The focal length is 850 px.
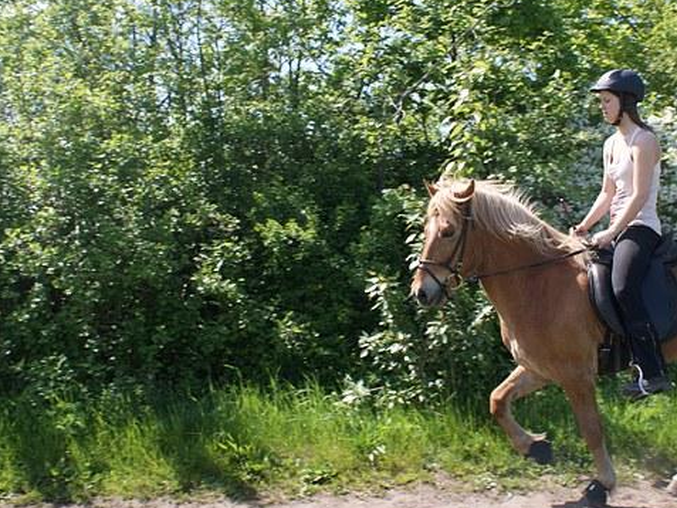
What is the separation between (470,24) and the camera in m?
8.76

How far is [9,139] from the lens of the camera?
26.8ft

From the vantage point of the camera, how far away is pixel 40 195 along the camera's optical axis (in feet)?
26.5

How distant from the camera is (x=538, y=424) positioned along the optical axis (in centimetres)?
730

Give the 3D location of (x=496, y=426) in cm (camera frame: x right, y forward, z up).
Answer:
(132, 714, -145)

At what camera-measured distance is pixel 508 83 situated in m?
8.34

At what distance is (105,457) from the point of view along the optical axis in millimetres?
6881

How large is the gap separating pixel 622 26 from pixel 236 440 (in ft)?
23.9

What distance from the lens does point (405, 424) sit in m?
7.07

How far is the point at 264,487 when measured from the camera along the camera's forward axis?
6.50 metres

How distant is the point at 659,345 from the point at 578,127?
3.59 metres

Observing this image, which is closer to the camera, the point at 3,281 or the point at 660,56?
the point at 3,281

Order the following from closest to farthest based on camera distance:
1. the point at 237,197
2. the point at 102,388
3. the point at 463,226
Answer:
the point at 463,226 < the point at 102,388 < the point at 237,197

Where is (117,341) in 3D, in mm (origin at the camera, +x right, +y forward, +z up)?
(-2070, 8207, -817)

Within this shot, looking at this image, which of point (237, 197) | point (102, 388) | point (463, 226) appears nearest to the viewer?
point (463, 226)

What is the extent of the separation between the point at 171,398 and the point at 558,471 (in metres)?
3.47

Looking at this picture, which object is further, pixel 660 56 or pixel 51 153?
pixel 660 56

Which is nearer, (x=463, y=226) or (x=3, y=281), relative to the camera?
(x=463, y=226)

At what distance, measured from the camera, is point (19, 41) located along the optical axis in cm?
929

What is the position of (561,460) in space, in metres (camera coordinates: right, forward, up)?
(1.79, 6.77, -1.66)

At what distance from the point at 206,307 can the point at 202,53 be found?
2.87 m

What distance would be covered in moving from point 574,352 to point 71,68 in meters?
5.84

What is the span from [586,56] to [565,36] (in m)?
0.52
